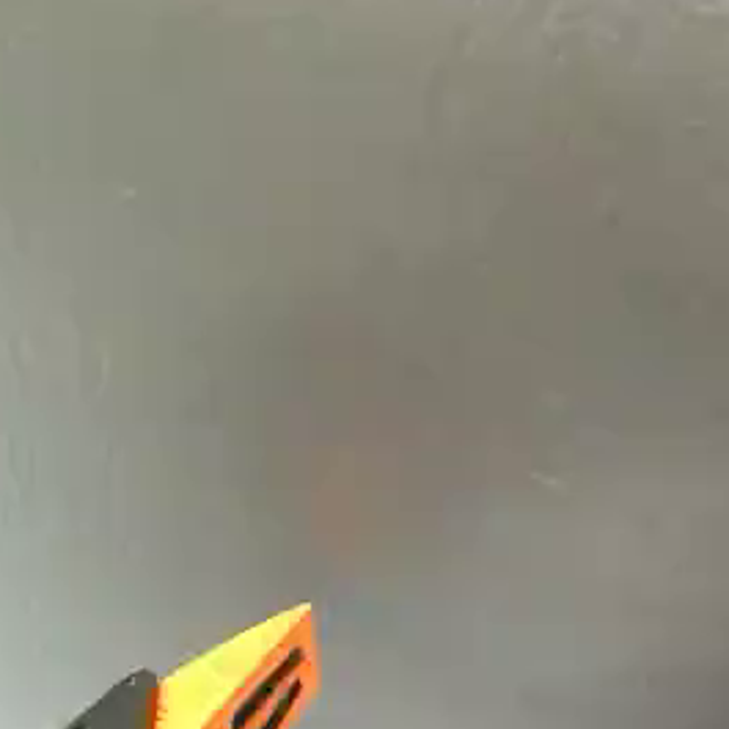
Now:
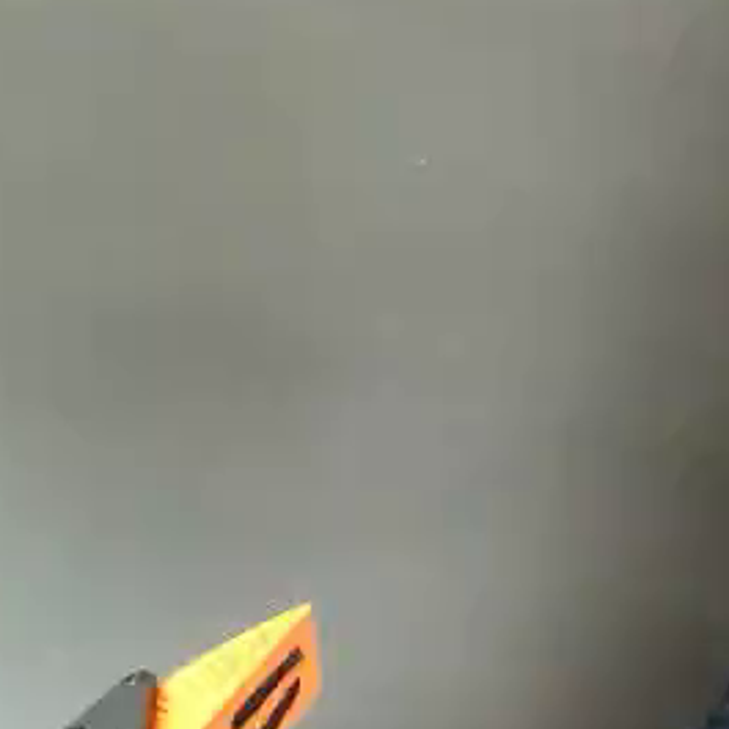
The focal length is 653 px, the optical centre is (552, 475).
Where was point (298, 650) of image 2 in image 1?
moved
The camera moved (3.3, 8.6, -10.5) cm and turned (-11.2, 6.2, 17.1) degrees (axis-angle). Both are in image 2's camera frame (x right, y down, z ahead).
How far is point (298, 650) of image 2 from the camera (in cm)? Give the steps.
Same point in image 1: it moved, so can't triangulate
Depth by eye ≈ 17.5 cm
